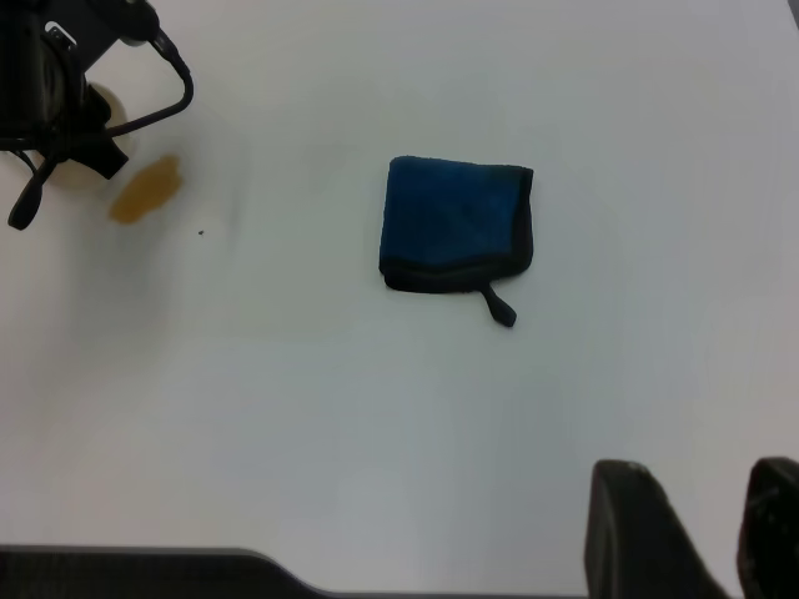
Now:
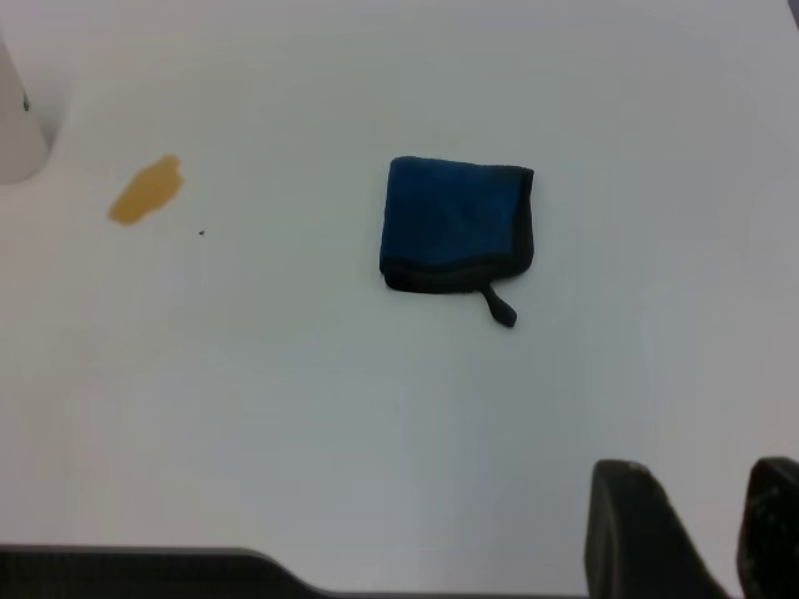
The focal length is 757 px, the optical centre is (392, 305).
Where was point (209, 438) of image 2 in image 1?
[208, 438]
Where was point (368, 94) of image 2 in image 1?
[368, 94]
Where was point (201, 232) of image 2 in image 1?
[201, 232]
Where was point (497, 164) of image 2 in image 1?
[497, 163]
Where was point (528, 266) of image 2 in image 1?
[528, 266]
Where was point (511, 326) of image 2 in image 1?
[510, 326]
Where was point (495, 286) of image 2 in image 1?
[494, 286]
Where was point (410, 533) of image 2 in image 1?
[409, 533]
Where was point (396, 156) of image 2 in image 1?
[396, 156]
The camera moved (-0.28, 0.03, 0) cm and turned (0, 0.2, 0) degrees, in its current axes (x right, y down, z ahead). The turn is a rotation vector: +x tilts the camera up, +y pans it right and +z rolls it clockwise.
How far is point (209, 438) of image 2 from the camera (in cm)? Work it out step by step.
Same point in image 1: (208, 438)
Lens distortion: small
Corrected for the turn = (208, 438) rotated by (0, -0.2, 0) degrees = (205, 438)
Parallax in x = 205 − 209 = -4 px, too small to triangulate
Depth ≈ 51.3 cm
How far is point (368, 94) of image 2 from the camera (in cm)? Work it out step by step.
Same point in image 1: (368, 94)
Lens distortion: small
Corrected for the turn = (368, 94) rotated by (0, -0.2, 0) degrees = (365, 94)
Parallax in x = 365 − 368 = -3 px, too small to triangulate
Depth ≈ 68.1 cm
